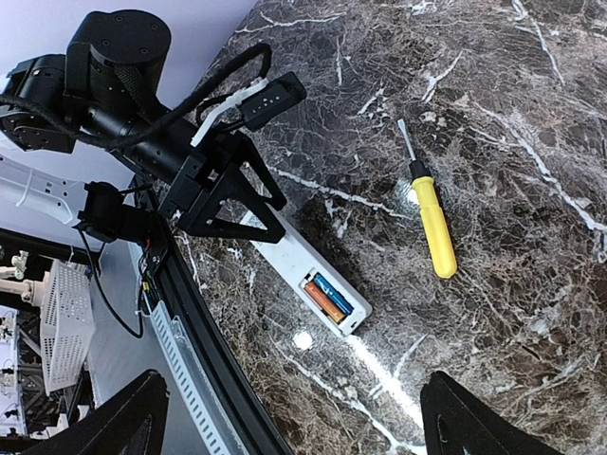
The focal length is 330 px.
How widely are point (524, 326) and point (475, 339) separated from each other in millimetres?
38

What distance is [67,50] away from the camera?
0.154 meters

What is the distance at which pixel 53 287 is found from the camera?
74.8cm

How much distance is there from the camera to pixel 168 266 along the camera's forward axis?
1.616 feet

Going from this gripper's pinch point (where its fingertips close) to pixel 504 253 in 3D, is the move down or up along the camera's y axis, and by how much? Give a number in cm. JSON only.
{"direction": "up", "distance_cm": 3.3}

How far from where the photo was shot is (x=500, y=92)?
22.9 cm

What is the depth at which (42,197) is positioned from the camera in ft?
1.221

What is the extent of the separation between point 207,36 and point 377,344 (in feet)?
2.168

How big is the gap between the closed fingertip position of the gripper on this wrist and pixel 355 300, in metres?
0.170

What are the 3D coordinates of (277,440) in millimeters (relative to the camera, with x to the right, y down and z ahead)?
(-18, 220, 289)

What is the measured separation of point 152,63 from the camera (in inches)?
6.96

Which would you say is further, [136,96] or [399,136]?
[399,136]

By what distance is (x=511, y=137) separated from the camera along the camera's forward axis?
0.218 metres

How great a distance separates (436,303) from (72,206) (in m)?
0.488

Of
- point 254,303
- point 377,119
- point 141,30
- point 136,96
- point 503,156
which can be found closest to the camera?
point 141,30

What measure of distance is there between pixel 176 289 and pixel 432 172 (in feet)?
1.266

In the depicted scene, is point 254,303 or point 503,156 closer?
point 503,156

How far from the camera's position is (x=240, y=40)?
542 mm

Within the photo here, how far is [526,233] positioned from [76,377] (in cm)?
100.3

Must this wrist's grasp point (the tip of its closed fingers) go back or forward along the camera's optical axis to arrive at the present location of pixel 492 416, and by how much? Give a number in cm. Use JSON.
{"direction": "back", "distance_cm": 3.2}

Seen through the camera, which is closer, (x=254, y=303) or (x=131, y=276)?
(x=254, y=303)

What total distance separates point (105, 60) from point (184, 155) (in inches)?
4.00

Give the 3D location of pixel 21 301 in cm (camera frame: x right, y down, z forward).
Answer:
(-115.0, 31.0, 100.9)

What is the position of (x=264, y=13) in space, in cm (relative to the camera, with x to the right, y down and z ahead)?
(-5.7, -40.2, 51.7)

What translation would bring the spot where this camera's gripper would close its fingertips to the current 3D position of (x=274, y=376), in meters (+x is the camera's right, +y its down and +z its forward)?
(-0.021, 0.102, 0.219)

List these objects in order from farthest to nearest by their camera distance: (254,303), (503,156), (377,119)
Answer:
(254,303) > (377,119) > (503,156)

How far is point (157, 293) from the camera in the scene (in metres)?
0.499
